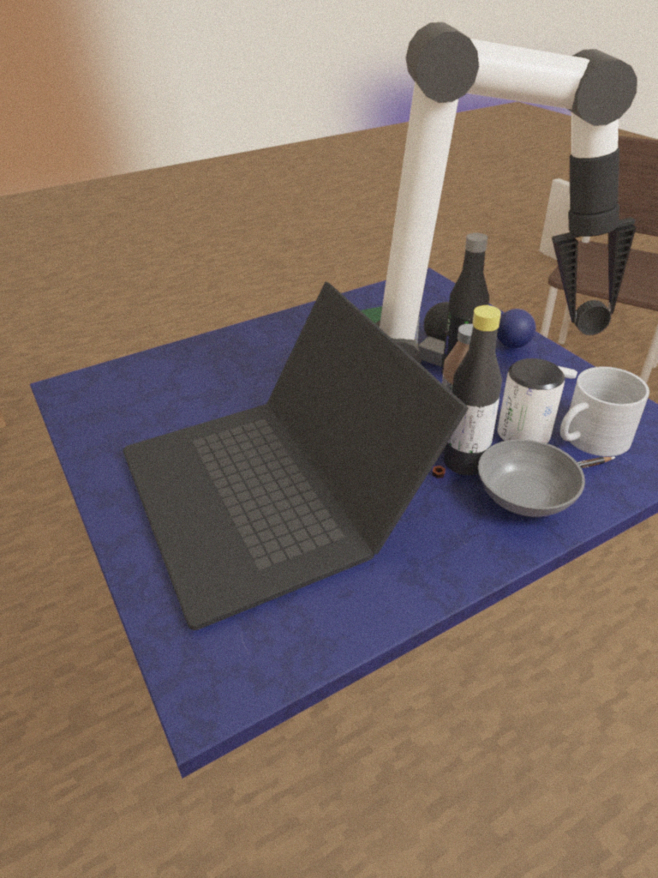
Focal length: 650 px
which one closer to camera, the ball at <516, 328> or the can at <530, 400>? can
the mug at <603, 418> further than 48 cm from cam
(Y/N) Y
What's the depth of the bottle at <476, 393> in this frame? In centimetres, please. 79.1
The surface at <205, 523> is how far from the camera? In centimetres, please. 80.2
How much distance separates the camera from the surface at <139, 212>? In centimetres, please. 420.7
